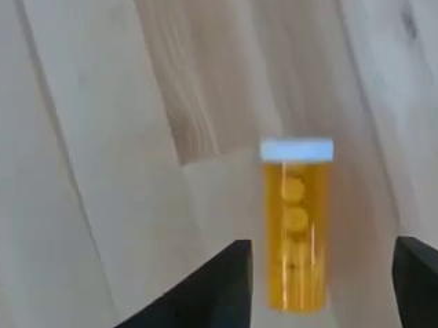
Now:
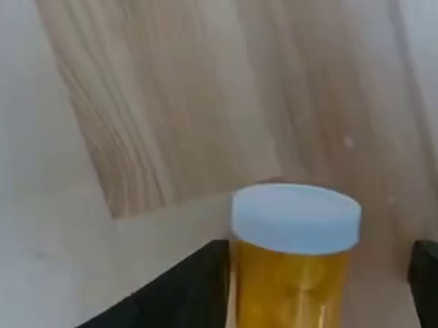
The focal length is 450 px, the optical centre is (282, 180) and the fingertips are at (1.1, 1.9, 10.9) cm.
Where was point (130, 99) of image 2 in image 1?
[192, 80]
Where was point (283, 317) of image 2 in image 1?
[287, 223]
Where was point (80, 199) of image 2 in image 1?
[159, 145]
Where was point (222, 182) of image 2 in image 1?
[249, 142]
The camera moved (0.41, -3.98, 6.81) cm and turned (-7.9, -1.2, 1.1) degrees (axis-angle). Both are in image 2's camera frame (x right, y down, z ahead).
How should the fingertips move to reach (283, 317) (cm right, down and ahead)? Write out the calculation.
Match in image 1: (287, 223)
Lens distortion: small
Corrected for the turn = (287, 223) rotated by (7.9, 1.2, -1.1) degrees = (297, 161)
Disparity in y = 161 - 317 = -156 px
Pixels from centre = 161 - 180 = -19 px
Depth = (focal length × move down - pixels from centre × move ahead) / disparity = (450 × (-3.98) - (-19) × 6.81) / (-156) = (-1791 - (-129.39)) / (-156) = -1661.61 / (-156) = 10.7 cm
Right of the camera = (x - centre x) × depth / focal length = (283 - 282) × 10.7 / 450 = 0.0 cm
Down from the camera = (y - centre y) × depth / focal length = (317 - 180) × 10.7 / 450 = 3.3 cm
From the fingertips = (right, down, depth) - fingertips = (0.0, 3.3, 10.7) - (1.1, 1.9, 10.9) = (-1.1, 1.4, -0.2) cm
Is that point where the fingertips would close? maybe
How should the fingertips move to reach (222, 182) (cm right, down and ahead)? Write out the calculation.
Match in image 1: (249, 142)
Lens distortion: small
Corrected for the turn = (249, 142) rotated by (7.9, 1.2, -1.1) degrees = (257, 79)
Disparity in y = 79 - 182 = -103 px
Pixels from centre = 79 - 180 = -101 px
Depth = (focal length × move down - pixels from centre × move ahead) / disparity = (450 × (-3.98) - (-101) × 6.81) / (-103) = (-1791 - (-687.81)) / (-103) = -1103.19 / (-103) = 10.7 cm
Right of the camera = (x - centre x) × depth / focal length = (222 - 282) × 10.7 / 450 = -1.4 cm
Down from the camera = (y - centre y) × depth / focal length = (182 - 180) × 10.7 / 450 = 0.0 cm
From the fingertips = (right, down, depth) - fingertips = (-1.4, 0.0, 10.7) - (1.1, 1.9, 10.9) = (-2.5, -1.9, -0.2) cm
Is that point where the fingertips would close? maybe
